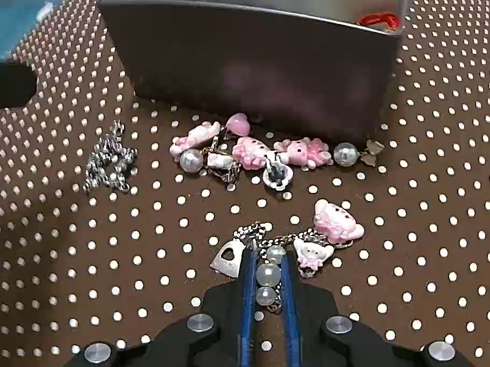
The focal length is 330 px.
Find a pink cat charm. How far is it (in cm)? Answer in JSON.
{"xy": [334, 221], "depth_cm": 13.2}
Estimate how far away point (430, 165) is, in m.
0.152
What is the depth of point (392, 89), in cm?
17.9
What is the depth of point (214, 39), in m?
0.130
